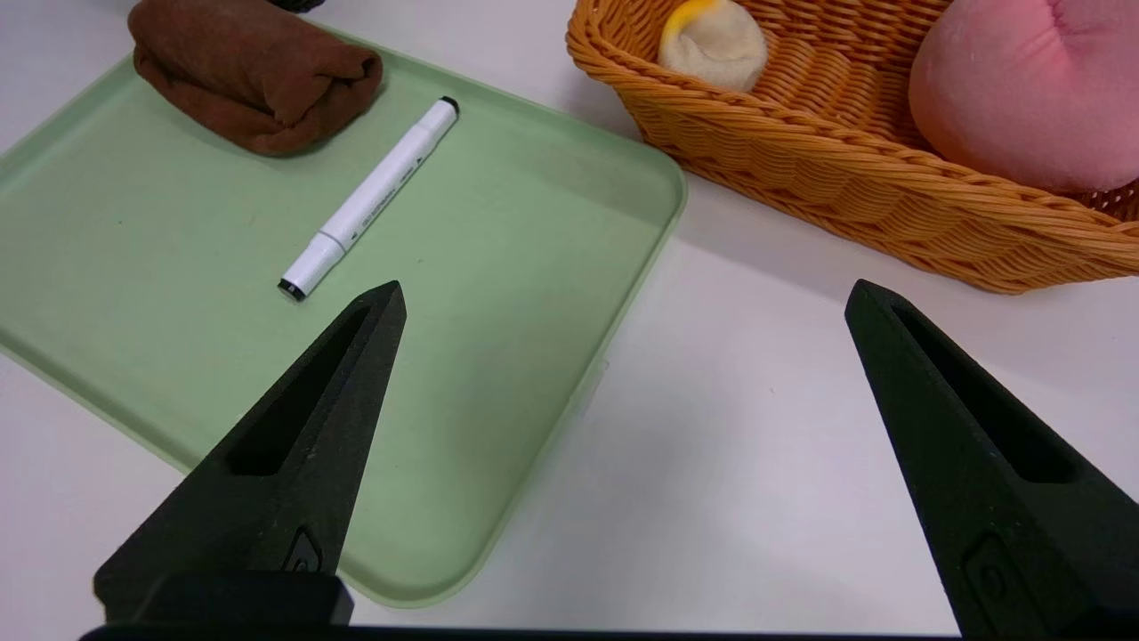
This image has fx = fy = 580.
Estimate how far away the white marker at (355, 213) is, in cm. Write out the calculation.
Actual span: about 15.0 cm
Edges: (288, 293), (454, 99)
Span in pixels = sqrt((454 - 288)^2 + (293 - 99)^2) = 255 px
Distance = focal length * actual span / span in pixels = 580 * 15.0 / 255 = 34.1 cm
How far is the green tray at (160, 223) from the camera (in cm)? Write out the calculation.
Actual span: about 27.3 cm
Edges: (177, 465), (422, 63)
Span in pixels = sqrt((422 - 177)^2 + (465 - 63)^2) = 471 px
Distance = focal length * actual span / span in pixels = 580 * 27.3 / 471 = 33.6 cm
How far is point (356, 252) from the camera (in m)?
0.319
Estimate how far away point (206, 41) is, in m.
0.315
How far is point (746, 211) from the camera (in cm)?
32.9
